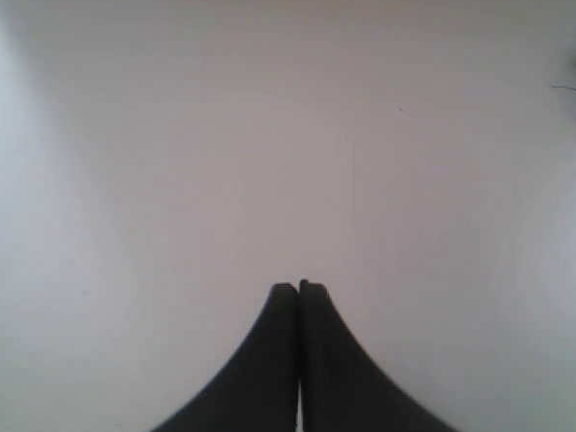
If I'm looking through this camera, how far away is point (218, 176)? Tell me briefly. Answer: The depth is 13.9 inches.
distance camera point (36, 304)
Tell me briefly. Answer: It's about 10.9 inches away.
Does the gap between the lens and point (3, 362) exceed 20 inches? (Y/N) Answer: N
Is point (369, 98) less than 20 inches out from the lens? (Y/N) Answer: Y
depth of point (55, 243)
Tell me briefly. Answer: I'd say 12.2 inches.
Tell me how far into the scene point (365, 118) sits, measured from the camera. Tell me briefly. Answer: 15.8 inches from the camera.
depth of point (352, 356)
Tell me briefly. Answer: About 3.3 inches.
